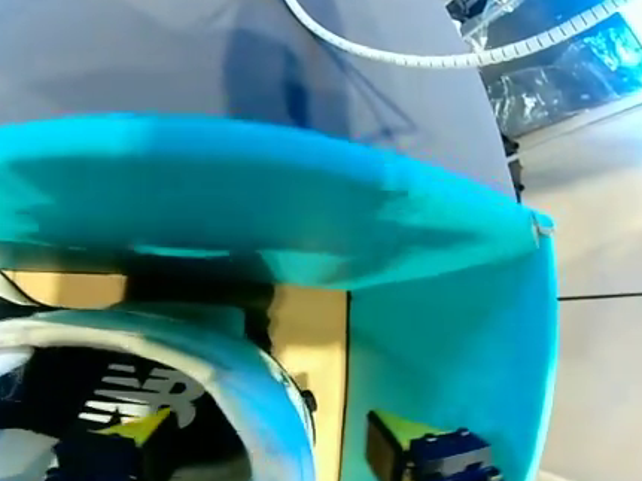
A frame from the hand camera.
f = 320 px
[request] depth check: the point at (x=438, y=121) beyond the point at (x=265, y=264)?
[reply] Yes
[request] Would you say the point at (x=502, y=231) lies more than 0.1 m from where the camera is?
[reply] No
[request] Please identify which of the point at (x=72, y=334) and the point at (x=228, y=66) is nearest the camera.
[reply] Should be the point at (x=72, y=334).
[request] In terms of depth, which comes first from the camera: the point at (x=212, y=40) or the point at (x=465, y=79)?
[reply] Closer: the point at (x=212, y=40)
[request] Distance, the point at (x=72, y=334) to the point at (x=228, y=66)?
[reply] Straight line: 0.218 m.
